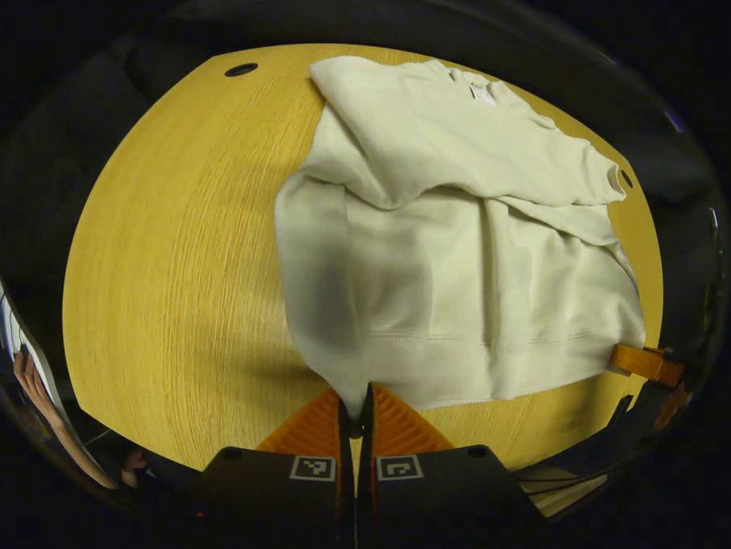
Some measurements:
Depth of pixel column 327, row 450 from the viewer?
It's 7.7cm away.

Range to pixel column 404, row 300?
Estimated at 15.7cm.

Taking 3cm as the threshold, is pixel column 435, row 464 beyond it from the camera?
Yep.

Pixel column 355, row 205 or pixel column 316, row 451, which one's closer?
Pixel column 316, row 451 is closest.

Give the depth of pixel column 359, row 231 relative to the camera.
Looks like 16.2cm.

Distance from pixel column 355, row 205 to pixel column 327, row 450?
About 15.8cm apart.

